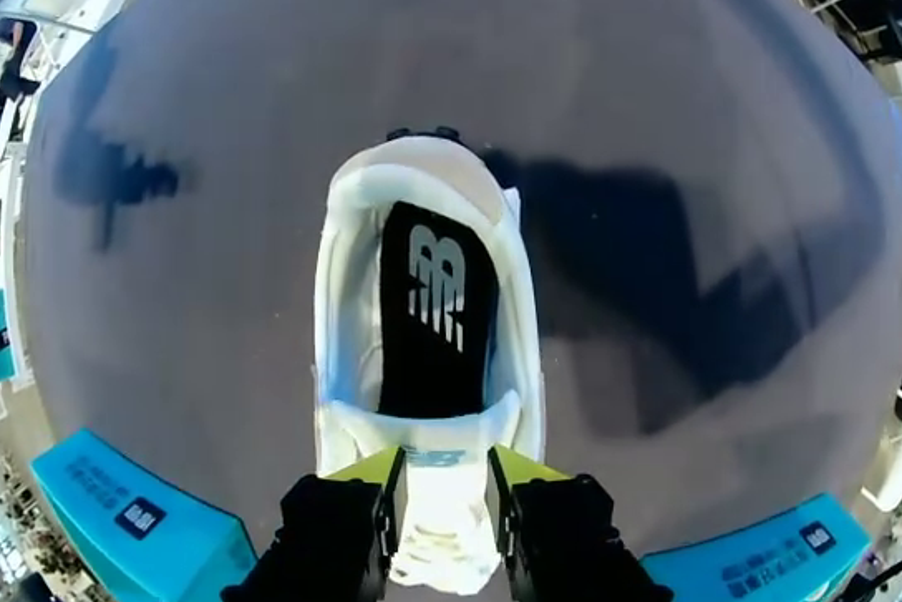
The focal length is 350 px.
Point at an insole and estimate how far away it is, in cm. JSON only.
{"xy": [438, 284], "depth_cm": 16.1}
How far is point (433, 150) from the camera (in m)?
0.10
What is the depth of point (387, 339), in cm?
16.9
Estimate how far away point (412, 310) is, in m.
0.17
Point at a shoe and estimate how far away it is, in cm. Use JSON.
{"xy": [426, 337], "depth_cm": 16.7}
